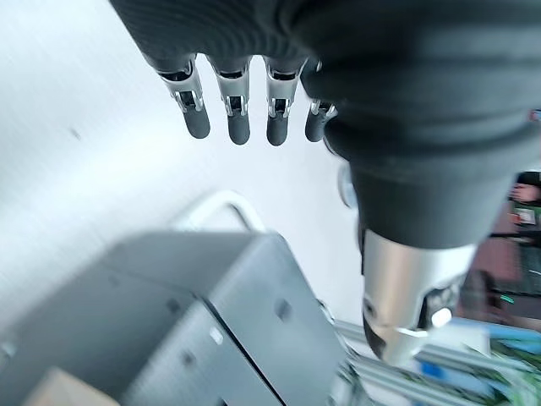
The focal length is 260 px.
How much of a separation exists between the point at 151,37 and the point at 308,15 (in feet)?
0.18

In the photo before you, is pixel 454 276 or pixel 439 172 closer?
pixel 439 172

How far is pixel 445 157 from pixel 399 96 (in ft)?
0.06

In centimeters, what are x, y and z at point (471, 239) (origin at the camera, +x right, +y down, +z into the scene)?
(5.8, 0.6, 8.0)

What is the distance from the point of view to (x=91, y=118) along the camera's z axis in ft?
1.68

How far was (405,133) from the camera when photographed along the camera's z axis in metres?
0.06

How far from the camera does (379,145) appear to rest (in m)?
0.07

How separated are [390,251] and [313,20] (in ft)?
0.23

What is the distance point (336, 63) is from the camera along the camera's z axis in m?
0.06

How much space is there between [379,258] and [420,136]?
47 mm

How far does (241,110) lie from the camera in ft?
0.56

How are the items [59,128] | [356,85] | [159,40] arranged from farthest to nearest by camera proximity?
[59,128]
[159,40]
[356,85]

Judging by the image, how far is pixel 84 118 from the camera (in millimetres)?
505

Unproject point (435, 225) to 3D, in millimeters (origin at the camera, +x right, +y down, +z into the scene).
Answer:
(45, 2, 76)

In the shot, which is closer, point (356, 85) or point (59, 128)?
point (356, 85)

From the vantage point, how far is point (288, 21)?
63 mm

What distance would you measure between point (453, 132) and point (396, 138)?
0.01 metres

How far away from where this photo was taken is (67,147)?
49.0 centimetres

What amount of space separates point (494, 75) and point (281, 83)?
0.11 meters

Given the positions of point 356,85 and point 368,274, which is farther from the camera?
point 368,274

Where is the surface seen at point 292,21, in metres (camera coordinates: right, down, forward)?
(0.004, -0.046, 0.063)

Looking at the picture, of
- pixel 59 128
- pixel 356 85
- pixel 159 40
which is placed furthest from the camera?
pixel 59 128

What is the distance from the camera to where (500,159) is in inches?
2.40
